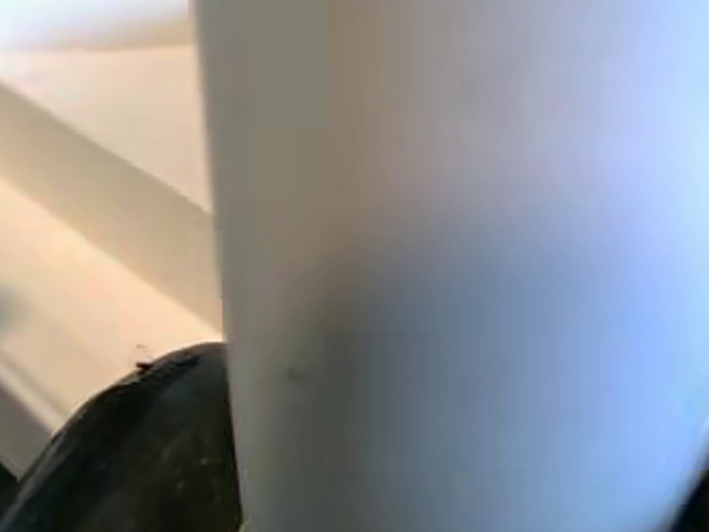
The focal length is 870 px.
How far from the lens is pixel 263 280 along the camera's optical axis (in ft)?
0.202

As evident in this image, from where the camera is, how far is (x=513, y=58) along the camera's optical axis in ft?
0.160

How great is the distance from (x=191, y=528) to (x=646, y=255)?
0.042 m

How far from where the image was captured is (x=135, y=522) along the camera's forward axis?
6.6 cm

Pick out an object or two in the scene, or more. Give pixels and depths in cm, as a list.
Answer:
- leg (464, 212): 5.2 cm

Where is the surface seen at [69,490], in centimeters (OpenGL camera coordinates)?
(-2.1, -1.7, -6.7)

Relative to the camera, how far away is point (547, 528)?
6.1 cm

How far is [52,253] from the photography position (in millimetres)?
182

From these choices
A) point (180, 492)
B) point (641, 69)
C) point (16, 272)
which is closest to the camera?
point (641, 69)

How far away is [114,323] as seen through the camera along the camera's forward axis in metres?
0.165

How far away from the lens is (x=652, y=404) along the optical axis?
6.0 cm

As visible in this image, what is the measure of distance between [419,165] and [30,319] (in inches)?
5.11

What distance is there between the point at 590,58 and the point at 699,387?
0.031 metres

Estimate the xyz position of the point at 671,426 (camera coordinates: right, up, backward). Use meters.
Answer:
(0.025, -0.012, -0.065)

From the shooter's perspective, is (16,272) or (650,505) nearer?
(650,505)

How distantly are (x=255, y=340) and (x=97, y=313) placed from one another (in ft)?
0.361

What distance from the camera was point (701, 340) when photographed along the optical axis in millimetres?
62

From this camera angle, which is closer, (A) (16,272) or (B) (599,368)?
(B) (599,368)
